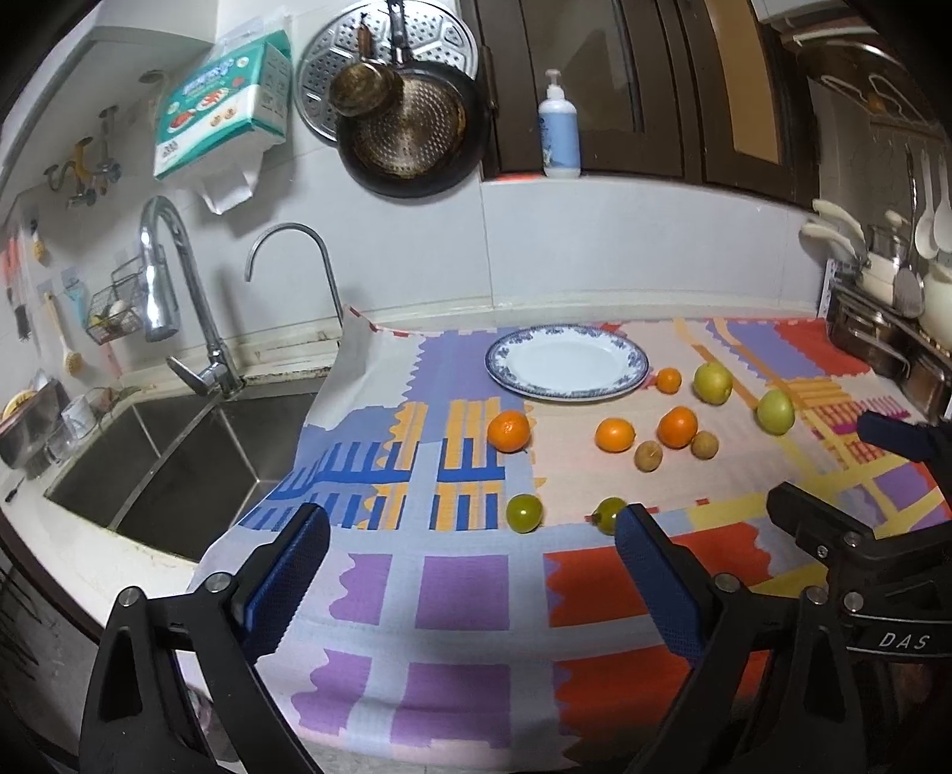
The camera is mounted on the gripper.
In this shot, the vertical image direction of the soap bottle with respect to the green fruit @ (523,511) is up.
The way the tap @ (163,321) must go, vertically in the frame, to land at the green fruit @ (523,511) is down.
Along the camera's depth axis, the soap bottle relative to the green fruit @ (523,511) is farther.
The side of the image the tap must move toward to reach the soap bottle is the right.
Given the location of the orange fruit @ (679,425), the move that brings the tap @ (163,321) there in camera terms is 55.3cm to the right, 11.8cm down and 0.9cm back.
